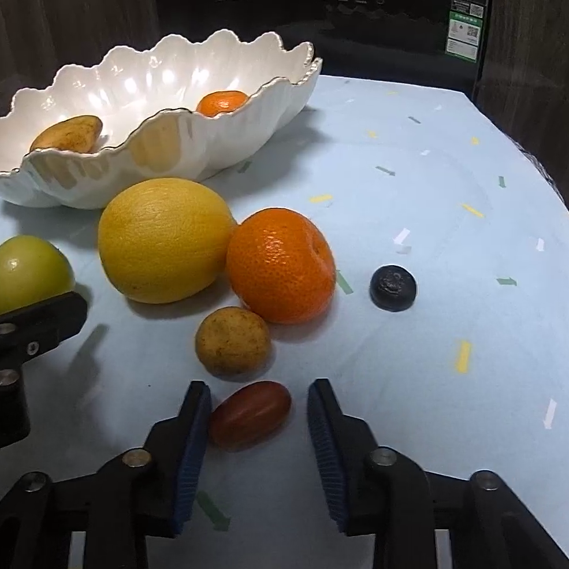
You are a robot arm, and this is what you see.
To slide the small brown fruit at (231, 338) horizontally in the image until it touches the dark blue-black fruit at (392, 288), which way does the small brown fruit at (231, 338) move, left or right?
right
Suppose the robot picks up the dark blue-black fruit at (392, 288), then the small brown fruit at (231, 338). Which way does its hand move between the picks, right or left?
left
